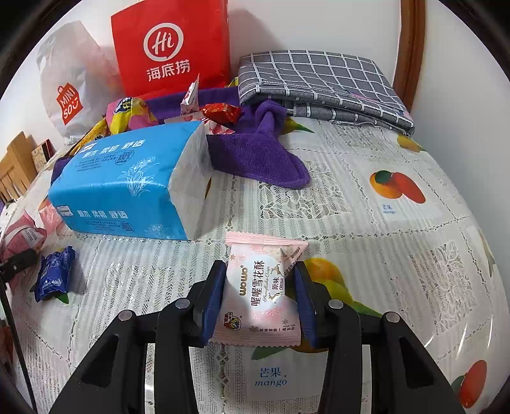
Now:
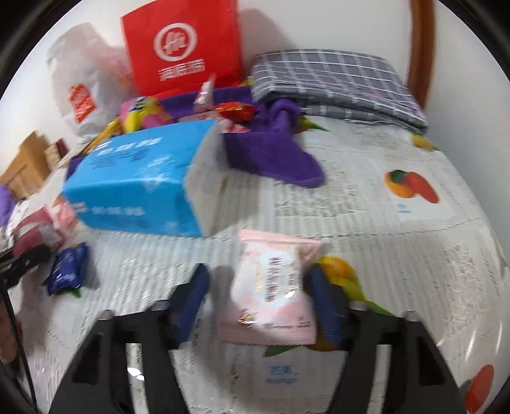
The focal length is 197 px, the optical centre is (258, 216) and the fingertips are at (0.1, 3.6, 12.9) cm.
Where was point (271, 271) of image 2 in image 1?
[257, 275]
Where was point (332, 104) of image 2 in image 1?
[319, 106]
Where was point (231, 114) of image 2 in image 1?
[216, 115]
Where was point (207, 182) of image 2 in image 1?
[191, 185]
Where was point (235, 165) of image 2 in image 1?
[219, 167]
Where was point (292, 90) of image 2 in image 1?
[278, 91]
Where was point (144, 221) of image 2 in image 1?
[129, 224]
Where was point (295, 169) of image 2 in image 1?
[279, 171]
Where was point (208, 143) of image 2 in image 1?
[193, 145]
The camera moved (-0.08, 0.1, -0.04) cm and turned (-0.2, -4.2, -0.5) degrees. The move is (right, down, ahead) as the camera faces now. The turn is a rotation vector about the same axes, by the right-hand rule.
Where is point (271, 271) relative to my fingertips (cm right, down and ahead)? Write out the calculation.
Same point in image 1: (257, 275)
Lens distortion: small
With the camera's turn undone = (257, 275) rotated by (0.2, 4.2, 0.5) degrees = (271, 274)
Disparity in y = 274 − 271 = 3 px, too small to triangulate
Depth ≈ 10.7 cm
Right of the camera = (x − centre x) × depth ÷ focal length = (271 − 258) × 10.7 ÷ 197 = 0.7 cm
Down from the camera = (y − centre y) × depth ÷ focal length = (271 − 216) × 10.7 ÷ 197 = 3.0 cm
Offset = (right, down, depth) − fingertips = (0.7, 3.0, 10.7) − (0.1, 3.6, 12.9) = (0.6, -0.6, -2.2) cm
Between the fingers? maybe
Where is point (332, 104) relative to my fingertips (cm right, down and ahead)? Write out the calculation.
Same point in image 1: (319, 106)
Lens distortion: too large to triangulate
Depth ≈ 25.2 cm
Right of the camera ≈ 11.4 cm
Down from the camera ≈ -17.2 cm
Offset = (right, down, depth) − fingertips = (11.4, -17.2, 25.2) − (0.1, 3.6, 12.9) = (11.3, -20.8, 12.3) cm
Between the fingers? no
